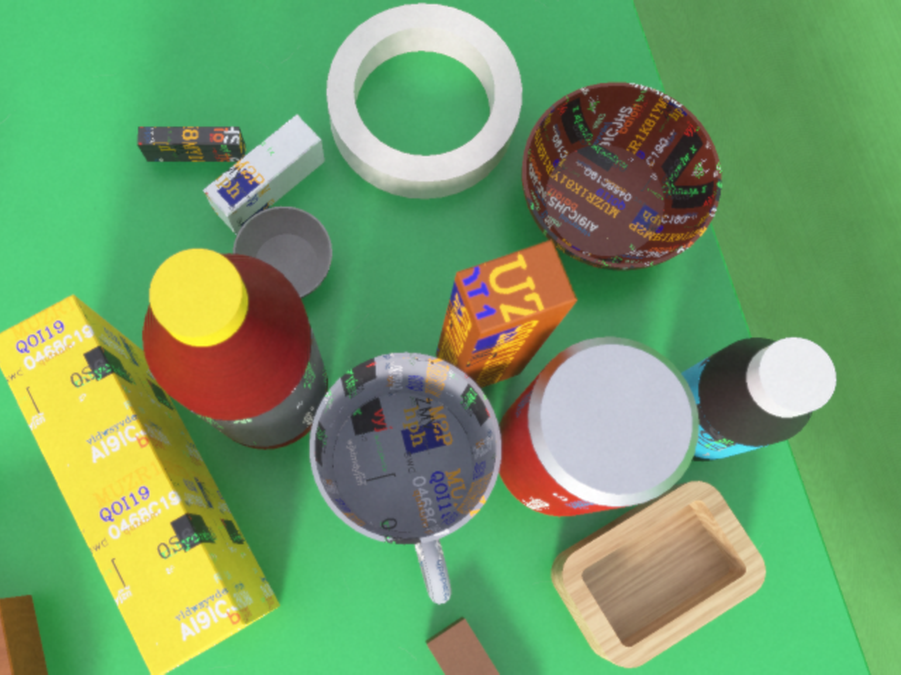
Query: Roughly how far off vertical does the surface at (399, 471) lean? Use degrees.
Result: 90
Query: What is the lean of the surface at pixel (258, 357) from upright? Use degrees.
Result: 28
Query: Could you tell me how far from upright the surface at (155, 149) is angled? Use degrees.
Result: 2
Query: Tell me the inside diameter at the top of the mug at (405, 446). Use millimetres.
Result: 79
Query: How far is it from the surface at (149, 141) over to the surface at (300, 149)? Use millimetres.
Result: 81
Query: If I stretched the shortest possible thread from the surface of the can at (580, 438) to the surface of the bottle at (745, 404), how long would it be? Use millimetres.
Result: 20
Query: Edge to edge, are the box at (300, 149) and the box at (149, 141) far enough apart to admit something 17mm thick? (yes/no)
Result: No.
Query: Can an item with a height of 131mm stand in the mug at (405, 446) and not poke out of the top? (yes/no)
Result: No.
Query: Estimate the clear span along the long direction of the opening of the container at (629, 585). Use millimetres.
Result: 69
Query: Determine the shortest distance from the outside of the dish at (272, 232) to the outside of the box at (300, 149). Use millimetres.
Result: 6
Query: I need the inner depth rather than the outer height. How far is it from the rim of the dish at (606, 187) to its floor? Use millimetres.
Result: 36
